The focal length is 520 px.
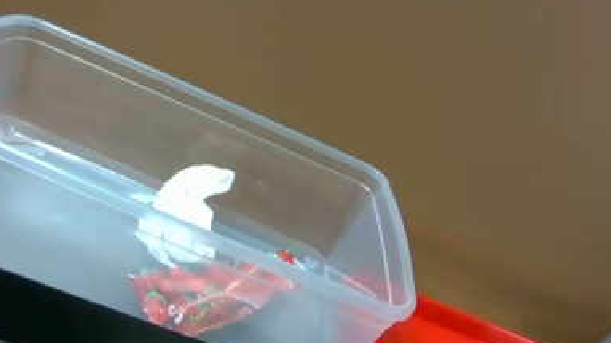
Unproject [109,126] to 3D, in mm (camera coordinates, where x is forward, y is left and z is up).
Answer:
(413, 160, 36)

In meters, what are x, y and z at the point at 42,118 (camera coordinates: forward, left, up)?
(0.410, 0.216, 0.043)

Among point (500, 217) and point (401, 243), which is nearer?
point (401, 243)

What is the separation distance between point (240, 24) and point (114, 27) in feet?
0.46

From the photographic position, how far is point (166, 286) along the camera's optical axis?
26.8 cm

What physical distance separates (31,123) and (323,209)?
25.2cm

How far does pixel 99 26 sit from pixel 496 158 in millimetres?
478

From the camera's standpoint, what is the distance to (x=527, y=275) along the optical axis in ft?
2.16

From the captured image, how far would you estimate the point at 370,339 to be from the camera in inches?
10.85

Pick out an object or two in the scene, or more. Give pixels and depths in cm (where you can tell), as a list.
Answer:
- red wrapper (206, 294): 26.8 cm
- tissue (190, 201): 36.9 cm
- clear tub (375, 225)

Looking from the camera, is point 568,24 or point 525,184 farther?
point 525,184

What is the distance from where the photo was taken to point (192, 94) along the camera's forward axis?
15.78 inches

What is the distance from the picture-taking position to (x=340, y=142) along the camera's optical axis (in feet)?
2.03

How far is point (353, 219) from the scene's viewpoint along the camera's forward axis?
0.42m

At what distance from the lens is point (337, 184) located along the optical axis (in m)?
0.42

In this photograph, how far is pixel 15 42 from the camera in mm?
369

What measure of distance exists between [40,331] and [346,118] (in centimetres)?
42.0

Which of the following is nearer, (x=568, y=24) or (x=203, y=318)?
(x=203, y=318)
